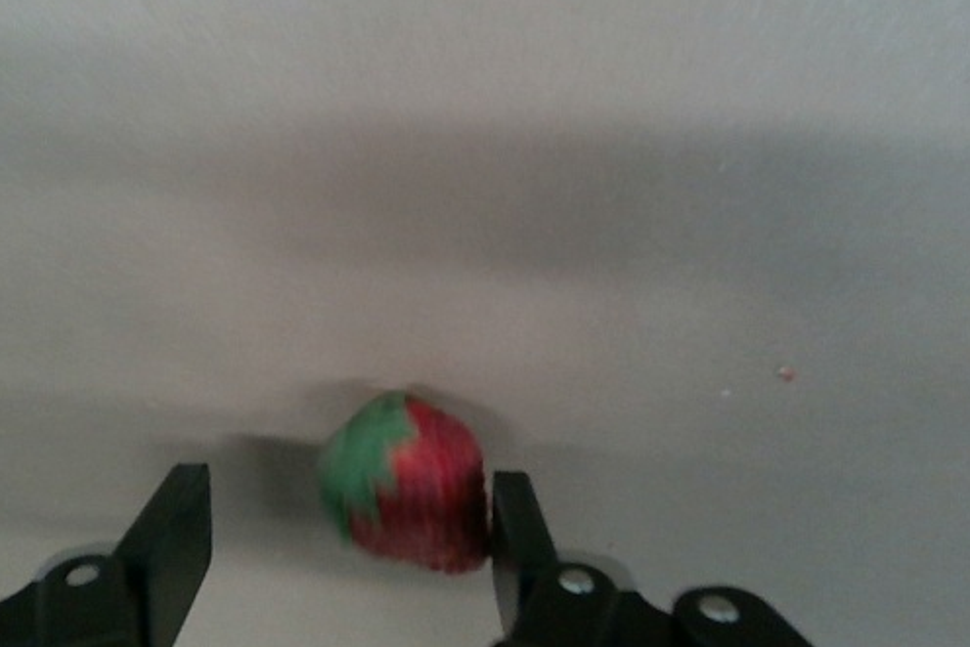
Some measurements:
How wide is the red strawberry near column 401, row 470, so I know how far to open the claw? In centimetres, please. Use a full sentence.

To grasp the red strawberry near column 401, row 470, the gripper must open about 3.2 cm.

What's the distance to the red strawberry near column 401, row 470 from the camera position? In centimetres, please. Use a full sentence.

In this image, the depth of the red strawberry near column 401, row 470 is roughly 14.3 cm.

